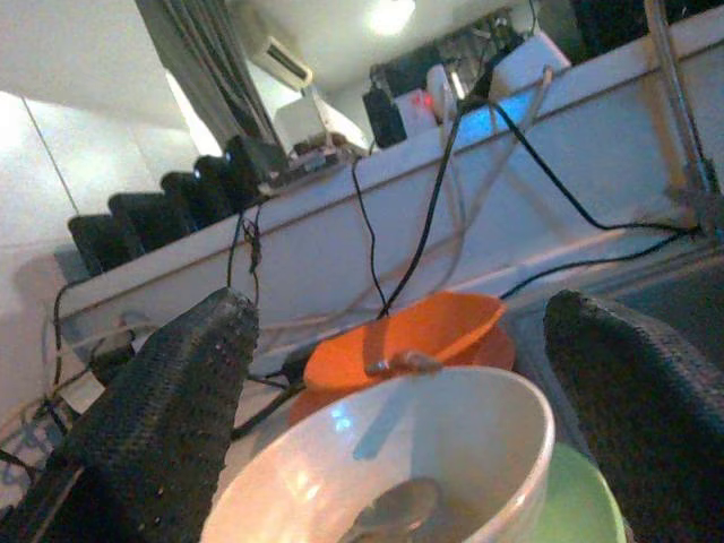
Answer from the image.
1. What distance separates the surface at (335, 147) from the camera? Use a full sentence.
From the lens, the surface at (335, 147) is about 55.9 cm away.
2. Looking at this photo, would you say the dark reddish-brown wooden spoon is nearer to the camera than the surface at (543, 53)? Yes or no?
This photo doesn't show any dark reddish-brown wooden spoon.
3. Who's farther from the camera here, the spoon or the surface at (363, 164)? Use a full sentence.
In terms of distance to the camera, between the spoon and the surface at (363, 164) the larger belongs to the surface at (363, 164).
